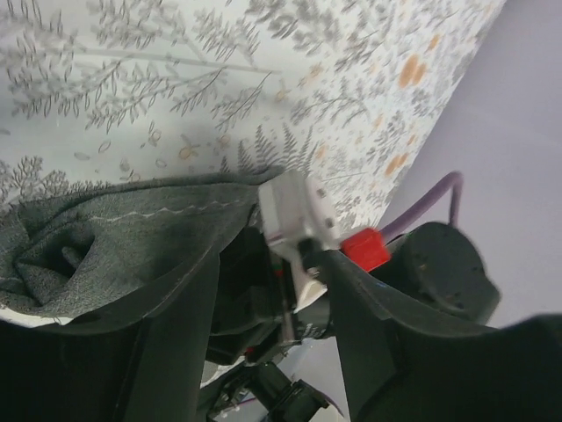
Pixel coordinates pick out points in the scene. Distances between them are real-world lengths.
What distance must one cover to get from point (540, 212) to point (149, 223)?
641 mm

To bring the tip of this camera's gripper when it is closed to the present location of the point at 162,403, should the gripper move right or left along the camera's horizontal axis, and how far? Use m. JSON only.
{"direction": "left", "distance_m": 0.024}

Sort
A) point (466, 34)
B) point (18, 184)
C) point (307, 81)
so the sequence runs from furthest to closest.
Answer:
1. point (466, 34)
2. point (307, 81)
3. point (18, 184)

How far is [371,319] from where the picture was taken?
79 mm

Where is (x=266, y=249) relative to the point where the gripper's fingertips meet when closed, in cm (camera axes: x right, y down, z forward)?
(-0.3, 0.4, 7.1)

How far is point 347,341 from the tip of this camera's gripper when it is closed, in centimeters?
5.4

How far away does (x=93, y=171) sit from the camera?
7.17 inches

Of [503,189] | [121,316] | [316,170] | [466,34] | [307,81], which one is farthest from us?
[503,189]

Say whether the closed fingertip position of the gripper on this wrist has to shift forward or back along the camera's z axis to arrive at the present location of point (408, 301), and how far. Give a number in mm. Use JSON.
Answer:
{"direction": "back", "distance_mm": 61}

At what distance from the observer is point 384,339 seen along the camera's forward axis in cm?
7.0

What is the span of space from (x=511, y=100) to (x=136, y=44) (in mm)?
649

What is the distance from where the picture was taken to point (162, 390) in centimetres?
7.7

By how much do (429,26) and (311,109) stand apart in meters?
0.21

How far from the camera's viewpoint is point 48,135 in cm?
15.6

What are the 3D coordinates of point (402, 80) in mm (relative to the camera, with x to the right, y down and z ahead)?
(155, -161, 412)

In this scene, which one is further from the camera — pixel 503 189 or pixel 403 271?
pixel 503 189

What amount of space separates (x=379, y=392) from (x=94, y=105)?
6.61 inches

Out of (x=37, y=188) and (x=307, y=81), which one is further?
(x=307, y=81)

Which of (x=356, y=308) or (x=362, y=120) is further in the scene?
(x=362, y=120)

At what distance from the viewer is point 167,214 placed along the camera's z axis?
24.0 cm

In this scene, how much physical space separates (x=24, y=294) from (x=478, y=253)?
0.26m

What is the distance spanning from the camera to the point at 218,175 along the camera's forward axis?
25.8cm

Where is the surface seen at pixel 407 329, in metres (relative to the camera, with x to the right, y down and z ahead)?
(0.025, 0.022, 0.064)

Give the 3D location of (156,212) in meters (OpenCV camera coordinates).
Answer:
(-0.079, -0.001, 0.232)

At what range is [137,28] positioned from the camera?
0.523ft

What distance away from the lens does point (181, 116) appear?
204 millimetres

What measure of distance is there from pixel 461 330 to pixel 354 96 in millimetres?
318
